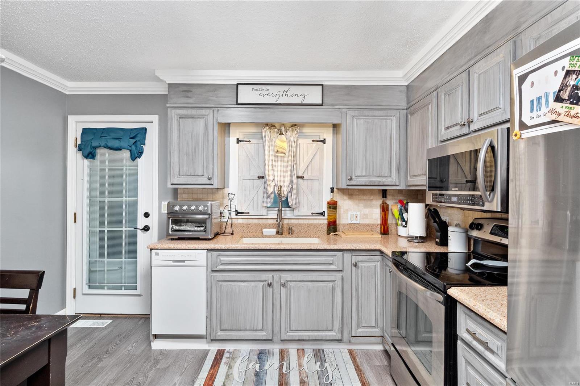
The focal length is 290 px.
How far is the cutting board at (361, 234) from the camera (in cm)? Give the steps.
Edge pixels: (337, 233), (380, 234)
True size ~ 42.8 cm
Size in the image = sqrt((380 - 337)**2 + (234 - 233)**2) = 43 px
Depth = focal length * true size / size in the image = 290 * 42.8 / 43 = 288.7 cm
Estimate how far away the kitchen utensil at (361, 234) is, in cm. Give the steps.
Edge pixels: (337, 234), (380, 234)
True size ~ 43.1 cm
Size in the image = 380 - 337 = 43 px
Depth = focal length * true size / size in the image = 290 * 43.1 / 43 = 290.7 cm
